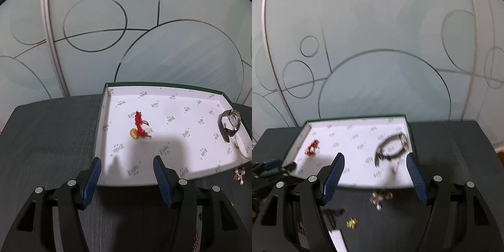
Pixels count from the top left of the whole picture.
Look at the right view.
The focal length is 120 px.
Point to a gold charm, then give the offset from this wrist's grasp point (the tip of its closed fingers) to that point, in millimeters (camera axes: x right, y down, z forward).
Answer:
[351, 223], offset (-45, 140, 29)

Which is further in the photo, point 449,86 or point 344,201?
point 449,86

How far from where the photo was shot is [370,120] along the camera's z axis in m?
0.353

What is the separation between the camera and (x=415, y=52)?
0.896ft

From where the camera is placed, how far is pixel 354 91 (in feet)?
1.179

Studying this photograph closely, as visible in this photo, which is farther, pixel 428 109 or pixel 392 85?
pixel 428 109

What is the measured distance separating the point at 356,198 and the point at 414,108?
0.319 m

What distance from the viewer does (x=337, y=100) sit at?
0.383 meters

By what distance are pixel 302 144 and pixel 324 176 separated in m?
0.322

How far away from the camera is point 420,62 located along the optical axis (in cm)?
29.0

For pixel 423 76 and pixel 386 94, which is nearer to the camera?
pixel 423 76

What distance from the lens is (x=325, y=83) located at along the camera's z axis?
1.125 ft

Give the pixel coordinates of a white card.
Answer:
[337,240]

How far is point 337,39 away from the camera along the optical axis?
253mm

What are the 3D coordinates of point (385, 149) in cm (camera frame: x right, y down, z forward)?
(1.9, 5.7, 29.2)

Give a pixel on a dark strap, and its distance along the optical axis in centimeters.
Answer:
[391, 149], 28.8 centimeters

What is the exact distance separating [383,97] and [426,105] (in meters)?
0.150

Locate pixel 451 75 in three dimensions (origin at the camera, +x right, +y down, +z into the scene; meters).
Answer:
(0.231, -0.159, 0.300)

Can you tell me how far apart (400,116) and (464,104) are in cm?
26.6

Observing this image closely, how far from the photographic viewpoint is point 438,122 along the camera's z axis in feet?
1.145
